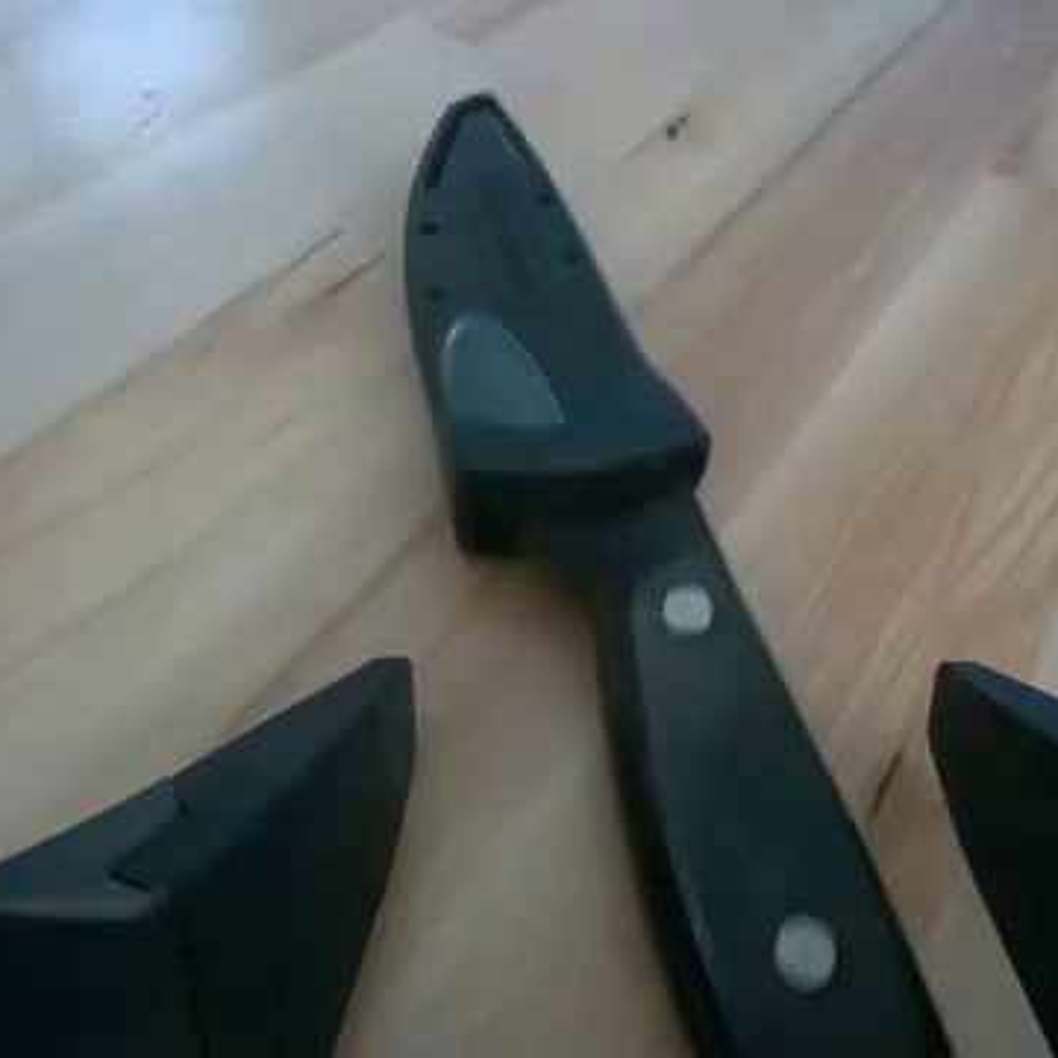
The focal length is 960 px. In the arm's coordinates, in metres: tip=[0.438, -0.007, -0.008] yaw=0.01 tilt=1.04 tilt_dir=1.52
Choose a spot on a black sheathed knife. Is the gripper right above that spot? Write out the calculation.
Black sheathed knife: pixel (574, 439)
Going straight down, the gripper lands at: (690, 704)
Gap right in the picture ≈ -0.015 m
Gap up in the picture ≈ 0.029 m
Picture right, in the arm's axes = (cos(yaw), sin(yaw)) = (cos(0.01), sin(0.01)) = (1.000, 0.010)
Picture up, in the arm's axes = (-sin(yaw), cos(yaw)) = (-0.010, 1.000)
Move = gap right × picture right + gap up × picture up = -0.015 × (1.000, 0.010) + 0.029 × (-0.010, 1.000) = (-0.015, 0.029) m
New position = tip + move = (0.438, -0.007) + (-0.015, 0.029) = (0.423, 0.022) m
Distance to move = √((-0.015)² + 0.029²) = 0.033 m
Lined up (within 0.02 m)? 0.033 ≥ 0.02, so no
